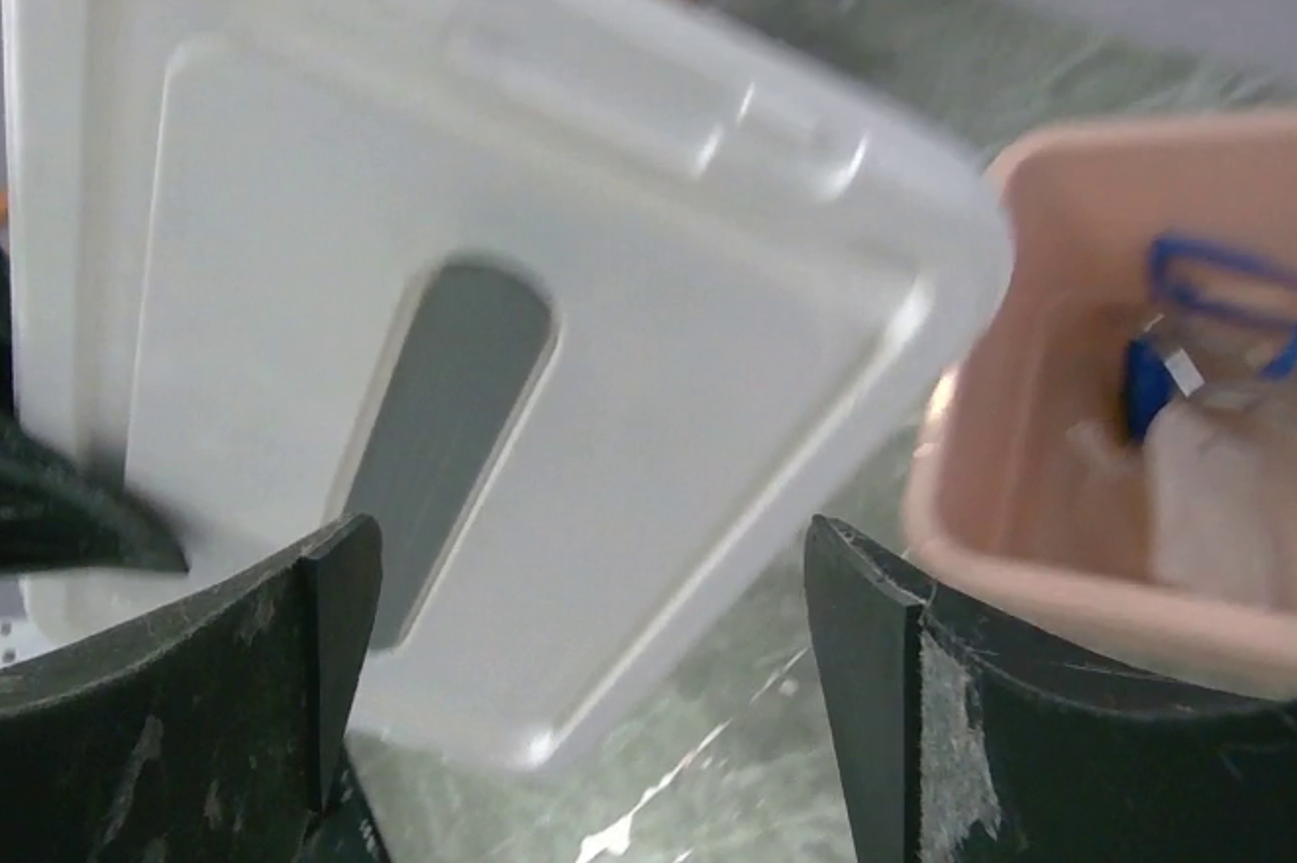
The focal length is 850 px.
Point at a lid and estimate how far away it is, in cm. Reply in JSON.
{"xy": [497, 269], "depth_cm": 19.1}
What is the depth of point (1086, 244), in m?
0.41
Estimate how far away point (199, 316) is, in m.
0.20
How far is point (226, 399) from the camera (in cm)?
21.8
